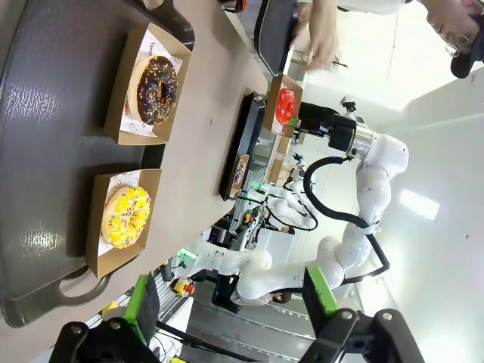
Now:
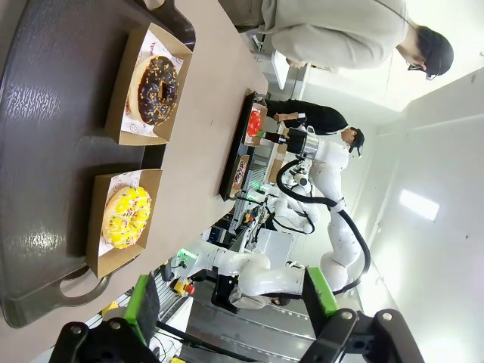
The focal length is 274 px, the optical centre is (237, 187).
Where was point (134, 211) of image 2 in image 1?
[133, 211]
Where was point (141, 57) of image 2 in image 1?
[140, 57]
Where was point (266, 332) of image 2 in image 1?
[267, 332]
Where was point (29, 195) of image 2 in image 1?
[29, 195]
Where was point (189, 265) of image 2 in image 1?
[189, 265]
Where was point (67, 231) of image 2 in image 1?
[67, 230]
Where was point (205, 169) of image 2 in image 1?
[204, 168]
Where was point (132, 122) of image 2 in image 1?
[132, 122]
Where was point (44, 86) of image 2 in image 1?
[44, 86]
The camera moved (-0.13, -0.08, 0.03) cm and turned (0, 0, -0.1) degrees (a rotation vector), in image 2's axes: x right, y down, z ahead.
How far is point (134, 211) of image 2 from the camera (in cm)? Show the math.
Match in image 1: (133, 211)
Lens distortion: too large to triangulate
Depth by eye ≈ 37.1 cm
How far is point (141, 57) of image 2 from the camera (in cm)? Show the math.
Match in image 1: (140, 57)
Lens distortion: too large to triangulate
Depth by eye ≈ 29.6 cm
